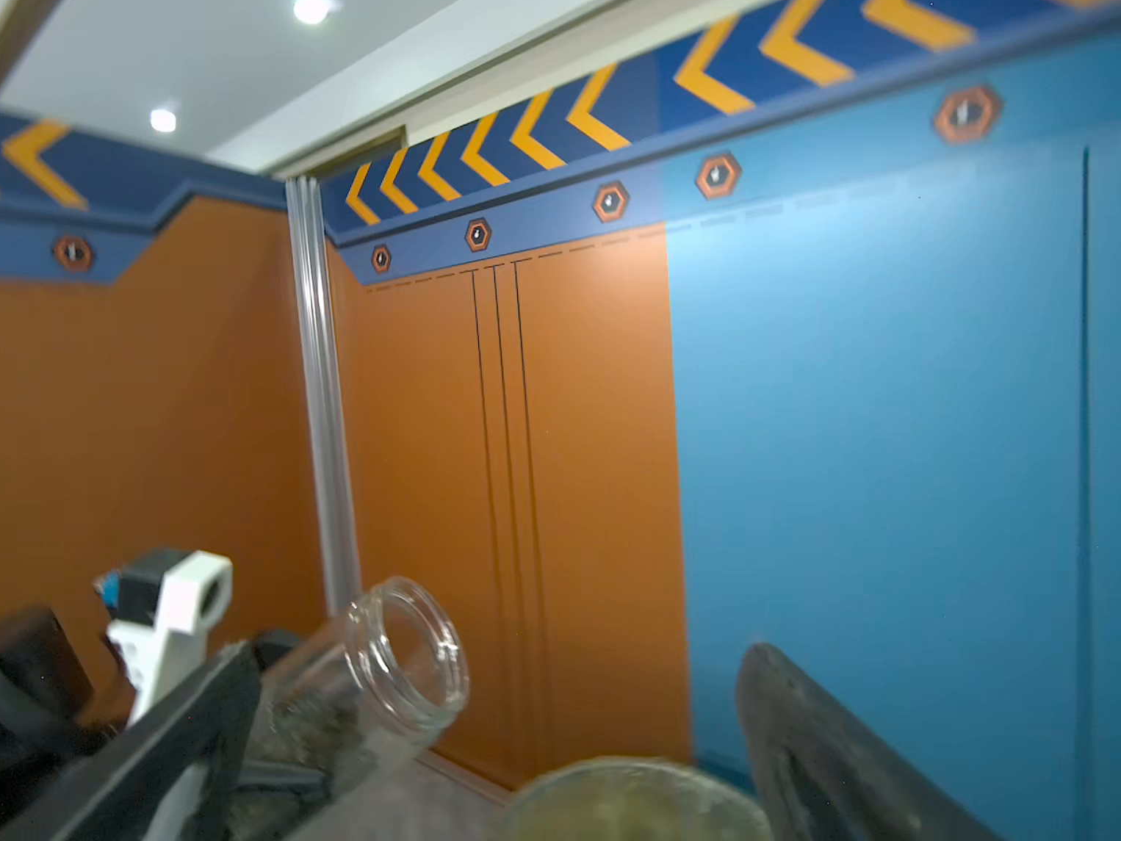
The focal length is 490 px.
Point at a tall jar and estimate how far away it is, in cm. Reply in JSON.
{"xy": [346, 735], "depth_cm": 26.3}
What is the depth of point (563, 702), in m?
0.719
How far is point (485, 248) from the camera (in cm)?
70.2
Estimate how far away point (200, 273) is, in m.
0.744
